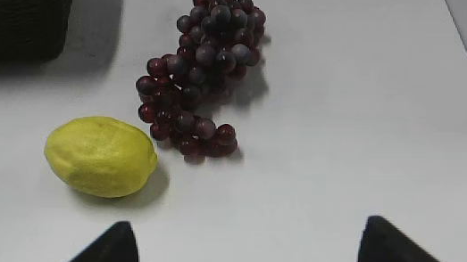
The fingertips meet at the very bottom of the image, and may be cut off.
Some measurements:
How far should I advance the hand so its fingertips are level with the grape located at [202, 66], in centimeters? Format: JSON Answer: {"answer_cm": 30.3}
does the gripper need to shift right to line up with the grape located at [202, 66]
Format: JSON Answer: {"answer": false}
